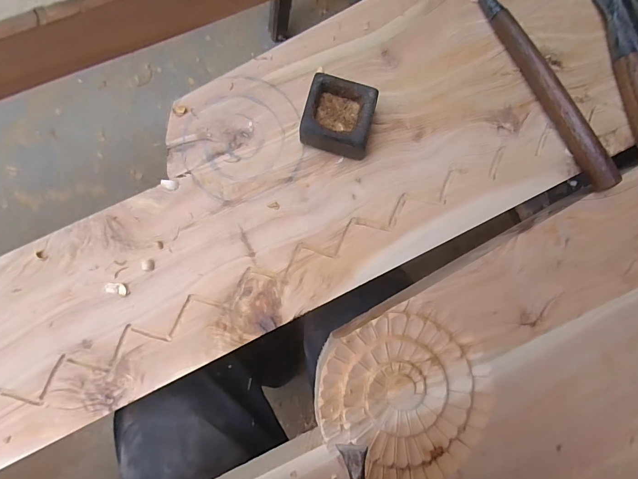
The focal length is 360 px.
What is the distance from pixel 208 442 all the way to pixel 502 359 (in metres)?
0.259

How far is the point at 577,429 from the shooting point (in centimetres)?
24.7

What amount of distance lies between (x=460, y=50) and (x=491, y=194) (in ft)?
0.395

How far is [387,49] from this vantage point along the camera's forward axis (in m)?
0.282

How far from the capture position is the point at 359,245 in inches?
10.25

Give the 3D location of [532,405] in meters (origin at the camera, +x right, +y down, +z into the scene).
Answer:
(0.155, 0.120, 0.250)

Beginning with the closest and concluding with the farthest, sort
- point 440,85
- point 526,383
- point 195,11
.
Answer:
point 526,383
point 440,85
point 195,11

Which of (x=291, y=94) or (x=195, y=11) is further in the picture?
(x=195, y=11)

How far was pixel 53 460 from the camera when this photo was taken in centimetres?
77.8

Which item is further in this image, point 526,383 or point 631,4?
point 631,4

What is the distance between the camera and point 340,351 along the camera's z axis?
0.823 feet

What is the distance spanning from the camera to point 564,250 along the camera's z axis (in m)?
0.259

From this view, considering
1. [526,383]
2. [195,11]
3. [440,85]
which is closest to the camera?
[526,383]

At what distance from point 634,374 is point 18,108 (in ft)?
3.746

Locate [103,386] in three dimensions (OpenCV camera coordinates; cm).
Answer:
(-14.3, 9.7, 24.8)

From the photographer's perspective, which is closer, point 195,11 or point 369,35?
point 369,35

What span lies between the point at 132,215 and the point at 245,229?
3.15 inches

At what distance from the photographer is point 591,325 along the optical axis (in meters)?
0.256

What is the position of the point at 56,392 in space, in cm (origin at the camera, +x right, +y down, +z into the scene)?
(-17.3, 10.1, 24.9)

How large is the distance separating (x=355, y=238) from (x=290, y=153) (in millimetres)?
80

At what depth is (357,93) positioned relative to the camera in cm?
24.9

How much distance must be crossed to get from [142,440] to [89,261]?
6.51 inches

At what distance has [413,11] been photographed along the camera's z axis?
0.936ft
